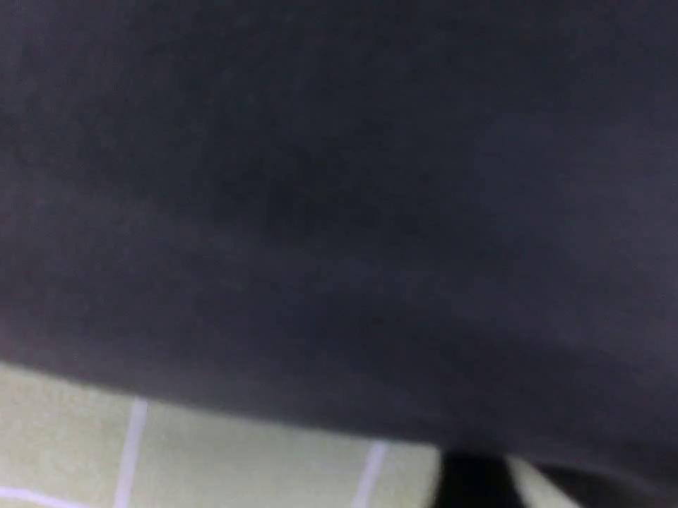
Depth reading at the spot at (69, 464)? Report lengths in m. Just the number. 0.129
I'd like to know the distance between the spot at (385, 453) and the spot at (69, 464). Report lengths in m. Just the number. 0.063
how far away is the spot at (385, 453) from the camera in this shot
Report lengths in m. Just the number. 0.125
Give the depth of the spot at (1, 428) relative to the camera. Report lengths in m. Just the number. 0.127
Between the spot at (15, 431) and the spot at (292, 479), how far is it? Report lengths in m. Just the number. 0.055
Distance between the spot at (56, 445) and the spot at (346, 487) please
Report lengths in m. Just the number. 0.058
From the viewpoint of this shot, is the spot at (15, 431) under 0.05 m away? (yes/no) no
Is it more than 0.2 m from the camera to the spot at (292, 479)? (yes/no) no
